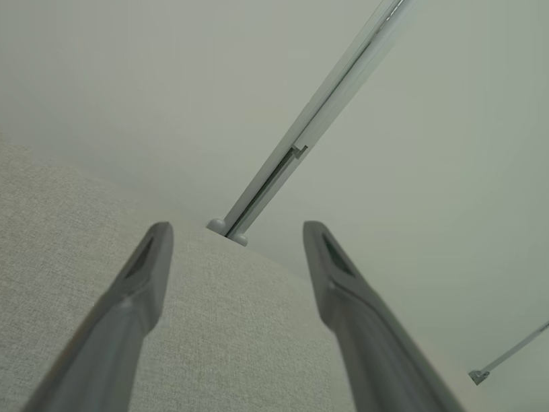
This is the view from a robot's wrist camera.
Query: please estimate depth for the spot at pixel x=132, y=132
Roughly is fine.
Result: 669 millimeters
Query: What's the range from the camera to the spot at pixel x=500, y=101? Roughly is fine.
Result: 738 millimeters
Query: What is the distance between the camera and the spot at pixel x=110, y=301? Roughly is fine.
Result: 73 millimeters
